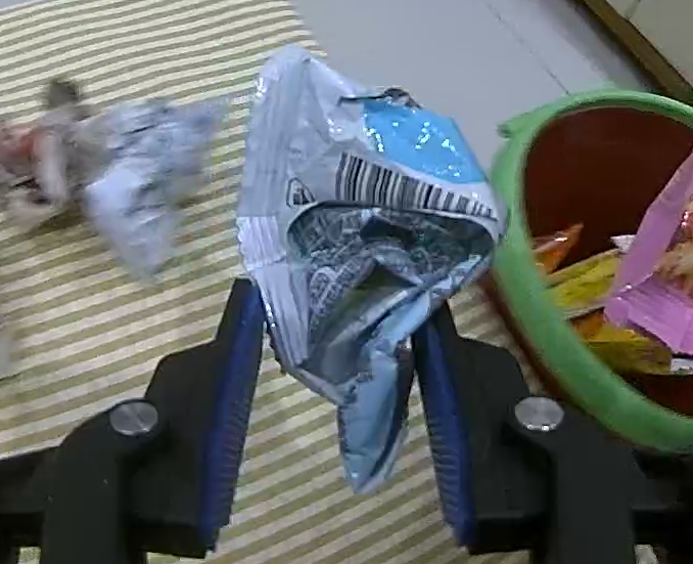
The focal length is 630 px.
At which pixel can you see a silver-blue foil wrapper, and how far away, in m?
[365,204], 0.114 m

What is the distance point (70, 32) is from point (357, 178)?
1.063 feet

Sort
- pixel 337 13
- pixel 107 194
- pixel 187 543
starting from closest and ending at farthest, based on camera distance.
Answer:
pixel 187 543, pixel 107 194, pixel 337 13

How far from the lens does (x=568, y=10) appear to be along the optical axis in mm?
1166

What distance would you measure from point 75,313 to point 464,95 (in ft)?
2.82

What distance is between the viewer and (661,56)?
3.399 ft

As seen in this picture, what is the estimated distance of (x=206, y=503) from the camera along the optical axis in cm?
7.5

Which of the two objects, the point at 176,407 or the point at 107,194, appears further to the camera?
the point at 107,194

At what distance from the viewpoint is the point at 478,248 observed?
11.5cm

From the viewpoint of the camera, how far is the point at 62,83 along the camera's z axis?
0.28 m

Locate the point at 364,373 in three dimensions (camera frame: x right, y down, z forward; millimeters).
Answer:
(3, 16, 110)

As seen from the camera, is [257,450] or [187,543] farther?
[257,450]

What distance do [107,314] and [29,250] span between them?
0.06 m

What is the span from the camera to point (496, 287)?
337 mm

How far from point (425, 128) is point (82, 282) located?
22.9 cm

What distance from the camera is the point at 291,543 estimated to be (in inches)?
10.32

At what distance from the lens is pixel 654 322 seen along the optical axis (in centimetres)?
15.2

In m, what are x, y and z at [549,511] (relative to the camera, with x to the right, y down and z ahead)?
(0.023, 0.028, 0.069)
